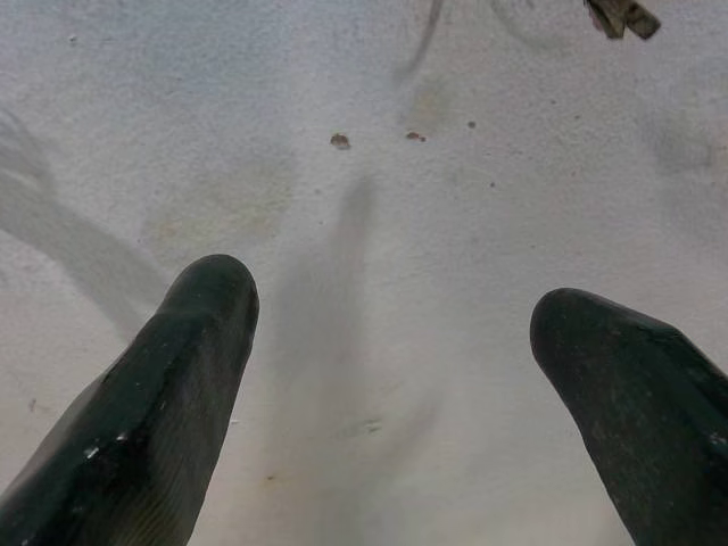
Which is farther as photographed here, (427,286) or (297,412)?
(297,412)

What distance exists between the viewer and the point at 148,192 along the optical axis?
201mm

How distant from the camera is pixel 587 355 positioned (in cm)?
8.4

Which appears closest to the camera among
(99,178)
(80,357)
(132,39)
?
(132,39)

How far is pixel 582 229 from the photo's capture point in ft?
0.827

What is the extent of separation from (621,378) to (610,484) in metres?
0.020

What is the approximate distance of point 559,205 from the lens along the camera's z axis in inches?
9.52

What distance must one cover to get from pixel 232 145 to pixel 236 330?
0.439ft

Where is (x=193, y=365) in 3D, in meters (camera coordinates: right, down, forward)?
(-0.025, 0.014, 0.067)

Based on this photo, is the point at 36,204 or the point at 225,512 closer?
the point at 36,204

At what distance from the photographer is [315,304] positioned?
0.812 ft

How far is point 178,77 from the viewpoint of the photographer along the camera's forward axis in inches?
7.15

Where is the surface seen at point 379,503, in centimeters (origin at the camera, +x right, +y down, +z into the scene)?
(1.3, 17.6, 34.4)

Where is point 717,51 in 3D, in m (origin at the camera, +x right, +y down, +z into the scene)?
(0.170, -0.104, 0.215)

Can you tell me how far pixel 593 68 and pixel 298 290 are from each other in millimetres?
178

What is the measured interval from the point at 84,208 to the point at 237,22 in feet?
0.338

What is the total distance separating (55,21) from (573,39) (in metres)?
0.209

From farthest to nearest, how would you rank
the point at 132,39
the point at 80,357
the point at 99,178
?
1. the point at 80,357
2. the point at 99,178
3. the point at 132,39

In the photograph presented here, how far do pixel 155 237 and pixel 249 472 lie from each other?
174mm

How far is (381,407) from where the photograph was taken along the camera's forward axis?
29.7 cm

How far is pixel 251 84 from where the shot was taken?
0.618 feet

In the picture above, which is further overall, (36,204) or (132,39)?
(36,204)

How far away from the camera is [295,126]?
20.0 cm
